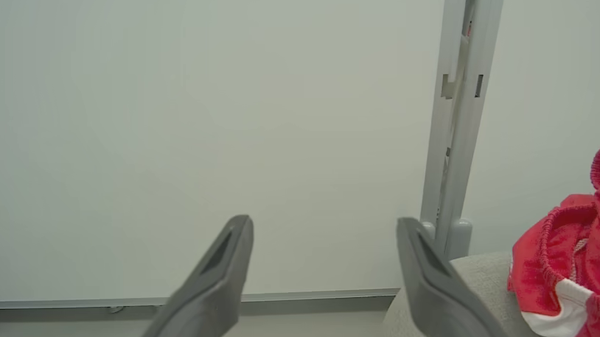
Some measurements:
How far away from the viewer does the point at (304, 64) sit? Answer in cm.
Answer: 53.7 centimetres
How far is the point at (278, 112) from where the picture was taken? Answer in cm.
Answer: 56.3 centimetres
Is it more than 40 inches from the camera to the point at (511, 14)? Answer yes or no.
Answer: no
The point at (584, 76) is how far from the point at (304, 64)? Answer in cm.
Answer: 42.1 centimetres
